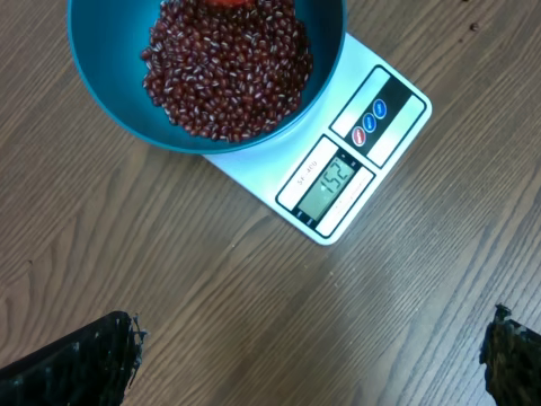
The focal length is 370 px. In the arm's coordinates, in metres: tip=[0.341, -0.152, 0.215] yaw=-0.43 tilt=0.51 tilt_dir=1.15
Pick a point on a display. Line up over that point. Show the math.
Display: pixel (337, 175)
Spot straight below the gripper: (315, 256)
Offset right in the image ≈ 0.018 m
Offset up in the image ≈ 0.069 m
Image right, in the arm's axes = (cos(yaw), sin(yaw)) = (cos(-0.43), sin(-0.43)) = (0.909, -0.417)
Image up, in the arm's axes = (-sin(yaw), cos(yaw)) = (0.417, 0.909)
Move = offset right × image right + offset up × image up = 0.018 × (0.909, -0.417) + 0.069 × (0.417, 0.909) = (0.045, 0.055) m
New position = tip + move = (0.341, -0.152) + (0.045, 0.055) = (0.386, -0.097) m
Length of the move = √(0.045² + 0.055²) = 0.071 m
Lined up before the move (within 0.02 m)? 0.071 ≥ 0.02, so no
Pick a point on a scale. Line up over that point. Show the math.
Scale: pixel (315, 173)
Spot straight below the gripper: (315, 256)
Offset right in the image ≈ -0.001 m
Offset up in the image ≈ 0.070 m
Image right, in the arm's axes = (cos(yaw), sin(yaw)) = (cos(-0.43), sin(-0.43)) = (0.909, -0.417)
Image up, in the arm's axes = (-sin(yaw), cos(yaw)) = (0.417, 0.909)
Move = offset right × image right + offset up × image up = -0.001 × (0.909, -0.417) + 0.070 × (0.417, 0.909) = (0.028, 0.064) m
New position = tip + move = (0.341, -0.152) + (0.028, 0.064) = (0.369, -0.088) m
Length of the move = √(0.028² + 0.064²) = 0.070 m
Lined up before the move (within 0.02 m)? 0.070 ≥ 0.02, so no
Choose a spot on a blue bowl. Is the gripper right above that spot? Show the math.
Blue bowl: pixel (108, 23)
Spot straight below the gripper: (315, 256)
Offset right in the image ≈ -0.141 m
Offset up in the image ≈ 0.163 m
Image right, in the arm's axes = (cos(yaw), sin(yaw)) = (cos(-0.43), sin(-0.43)) = (0.909, -0.417)
Image up, in the arm's axes = (-sin(yaw), cos(yaw)) = (0.417, 0.909)
Move = offset right × image right + offset up × image up = -0.141 × (0.909, -0.417) + 0.163 × (0.417, 0.909) = (-0.060, 0.207) m
New position = tip + move = (0.341, -0.152) + (-0.060, 0.207) = (0.281, 0.055) m
Length of the move = √((-0.060)² + 0.207²) = 0.216 m
Lined up (within 0.02 m)? 0.216 ≥ 0.02, so no
